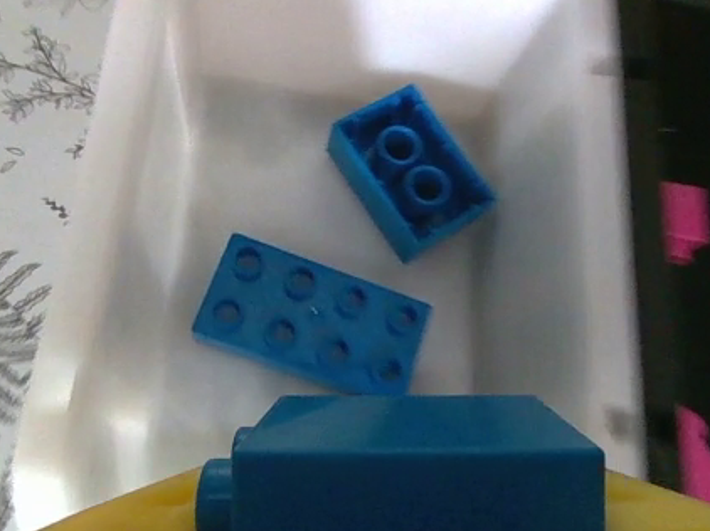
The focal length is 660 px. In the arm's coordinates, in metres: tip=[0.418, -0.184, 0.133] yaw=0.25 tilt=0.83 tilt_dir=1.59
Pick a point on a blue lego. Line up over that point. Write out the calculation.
Blue lego: at (409, 528)
Going straight down, the gripper lands at: (400, 499)
Error right in the picture: about -0.007 m
Error up in the picture: about -0.002 m
Picture right, in the arm's axes = (cos(yaw), sin(yaw)) = (cos(0.25), sin(0.25)) = (0.969, 0.247)
Picture up, in the arm's axes = (-sin(yaw), cos(yaw)) = (-0.247, 0.969)
Move = error right * picture right + error up * picture up = -0.007 * (0.969, 0.247) + (-0.002) * (-0.247, 0.969) = (-0.006, -0.004) m
Goal = tip + move = (0.418, -0.184) + (-0.006, -0.004) = (0.412, -0.188) m
Length of the move = sqrt((-0.006)^2 + (-0.004)^2) = 0.007 m
Lined up before moving (within 0.02 m)? 0.007 < 0.02, so yes
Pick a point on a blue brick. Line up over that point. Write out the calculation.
Blue brick: at (293, 313)
Going straight down, the gripper lands at: (400, 499)
Error right in the picture: about -0.009 m
Error up in the picture: about 0.050 m
Picture right, in the arm's axes = (cos(yaw), sin(yaw)) = (cos(0.25), sin(0.25)) = (0.969, 0.247)
Picture up, in the arm's axes = (-sin(yaw), cos(yaw)) = (-0.247, 0.969)
Move = error right * picture right + error up * picture up = -0.009 * (0.969, 0.247) + 0.050 * (-0.247, 0.969) = (-0.021, 0.046) m
Goal = tip + move = (0.418, -0.184) + (-0.021, 0.046) = (0.397, -0.138) m
Length of the move = sqrt((-0.021)^2 + 0.046^2) = 0.051 m
Lined up before moving (within 0.02 m)? 0.051 >= 0.02, so no
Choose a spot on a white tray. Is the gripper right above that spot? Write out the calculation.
White tray: at (275, 10)
Going straight down, the gripper lands at: (400, 499)
Error right in the picture: about -0.020 m
Error up in the picture: about 0.131 m
Picture right, in the arm's axes = (cos(yaw), sin(yaw)) = (cos(0.25), sin(0.25)) = (0.969, 0.247)
Picture up, in the arm's axes = (-sin(yaw), cos(yaw)) = (-0.247, 0.969)
Move = error right * picture right + error up * picture up = -0.020 * (0.969, 0.247) + 0.131 * (-0.247, 0.969) = (-0.052, 0.122) m
Goal = tip + move = (0.418, -0.184) + (-0.052, 0.122) = (0.366, -0.062) m
Length of the move = sqrt((-0.052)^2 + 0.122^2) = 0.133 m
Lined up (within 0.02 m)? 0.133 >= 0.02, so no
